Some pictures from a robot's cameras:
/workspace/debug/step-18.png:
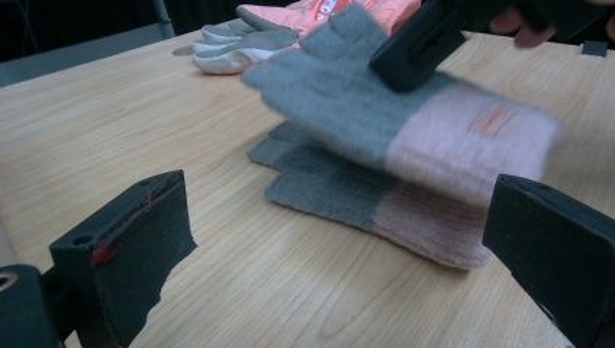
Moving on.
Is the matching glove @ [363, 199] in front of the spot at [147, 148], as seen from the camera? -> Yes.
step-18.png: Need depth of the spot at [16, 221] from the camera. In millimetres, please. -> Approximately 188 millimetres.
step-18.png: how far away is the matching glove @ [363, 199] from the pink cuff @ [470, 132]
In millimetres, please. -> Approximately 63 millimetres.
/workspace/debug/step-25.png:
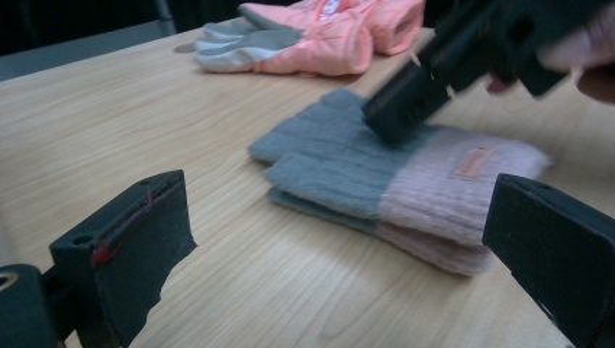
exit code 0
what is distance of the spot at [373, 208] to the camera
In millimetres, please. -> Approximately 152 millimetres.
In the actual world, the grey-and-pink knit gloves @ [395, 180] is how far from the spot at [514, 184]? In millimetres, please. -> Approximately 80 millimetres.
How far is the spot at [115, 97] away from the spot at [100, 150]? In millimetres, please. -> Approximately 101 millimetres.
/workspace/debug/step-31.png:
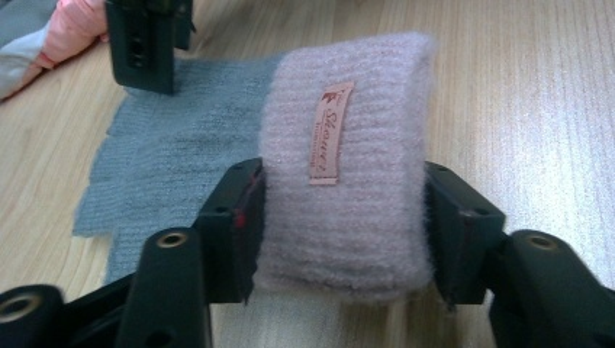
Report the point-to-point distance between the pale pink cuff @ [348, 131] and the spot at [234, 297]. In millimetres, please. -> Approximately 54 millimetres.
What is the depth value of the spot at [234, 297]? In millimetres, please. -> Approximately 73 millimetres.
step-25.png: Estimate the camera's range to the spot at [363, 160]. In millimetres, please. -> Approximately 178 millimetres.
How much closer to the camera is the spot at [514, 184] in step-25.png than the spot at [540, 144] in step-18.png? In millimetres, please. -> 56 millimetres.
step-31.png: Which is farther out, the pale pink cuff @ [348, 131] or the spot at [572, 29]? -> The spot at [572, 29].
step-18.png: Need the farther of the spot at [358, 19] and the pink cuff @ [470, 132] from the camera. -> The spot at [358, 19].
